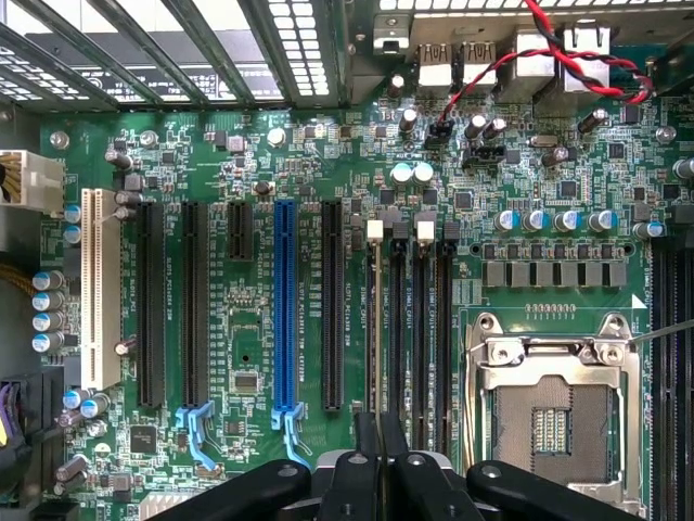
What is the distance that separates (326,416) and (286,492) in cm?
9.6

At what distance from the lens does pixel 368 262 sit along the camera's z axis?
0.190m

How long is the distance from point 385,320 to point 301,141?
8.8 cm

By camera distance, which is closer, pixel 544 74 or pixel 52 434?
pixel 544 74

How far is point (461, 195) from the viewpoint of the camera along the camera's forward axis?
0.189 m

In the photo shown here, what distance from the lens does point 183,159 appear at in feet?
0.636

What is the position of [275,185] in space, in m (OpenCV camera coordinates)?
(-0.032, -0.036, 0.193)

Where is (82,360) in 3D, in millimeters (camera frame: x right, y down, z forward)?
(-112, 41, 180)

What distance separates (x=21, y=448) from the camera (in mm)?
146

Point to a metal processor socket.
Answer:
[553,414]

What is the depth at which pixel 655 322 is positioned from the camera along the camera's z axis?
185 mm

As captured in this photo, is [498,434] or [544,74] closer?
[544,74]

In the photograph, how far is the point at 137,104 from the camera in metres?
0.190

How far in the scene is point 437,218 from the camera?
0.189 m

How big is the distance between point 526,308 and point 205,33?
163mm

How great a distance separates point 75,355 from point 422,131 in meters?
0.188

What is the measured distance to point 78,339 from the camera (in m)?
0.194

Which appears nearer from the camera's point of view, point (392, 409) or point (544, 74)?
point (544, 74)

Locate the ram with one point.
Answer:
(376, 326)
